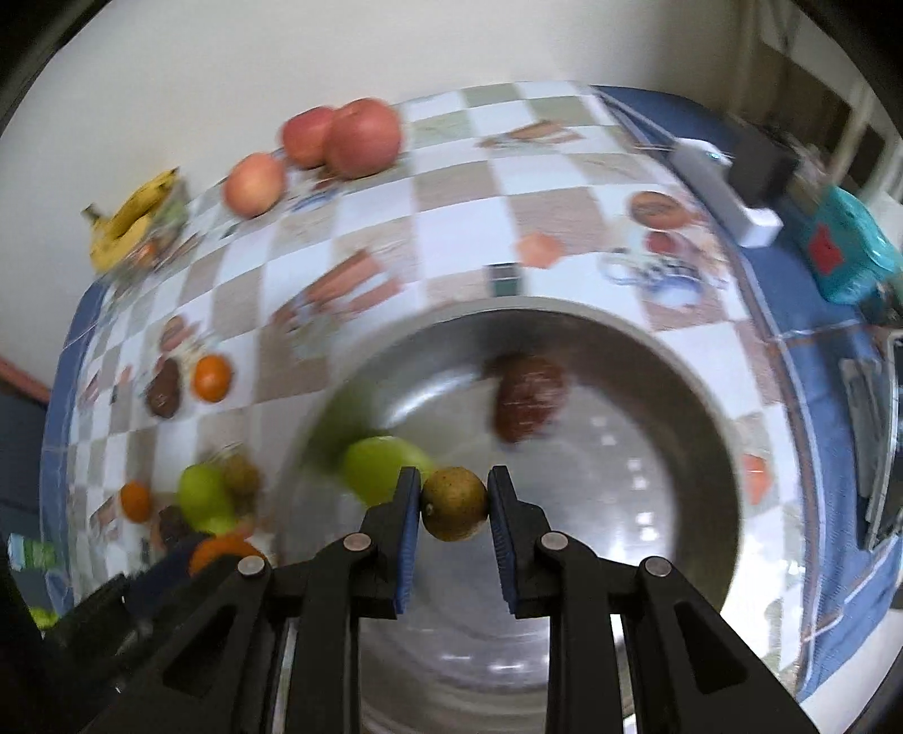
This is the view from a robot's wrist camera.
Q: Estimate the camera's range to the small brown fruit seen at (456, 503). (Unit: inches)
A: About 4.2 inches.
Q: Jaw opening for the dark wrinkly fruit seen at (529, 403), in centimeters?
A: About 3.2 centimeters.
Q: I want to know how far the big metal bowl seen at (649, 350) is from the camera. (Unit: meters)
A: About 0.147 meters.
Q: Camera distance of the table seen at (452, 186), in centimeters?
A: About 23.8 centimeters.
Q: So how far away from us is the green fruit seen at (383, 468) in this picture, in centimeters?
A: About 15.1 centimeters.
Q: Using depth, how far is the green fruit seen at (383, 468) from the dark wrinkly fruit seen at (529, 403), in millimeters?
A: About 72 millimeters.
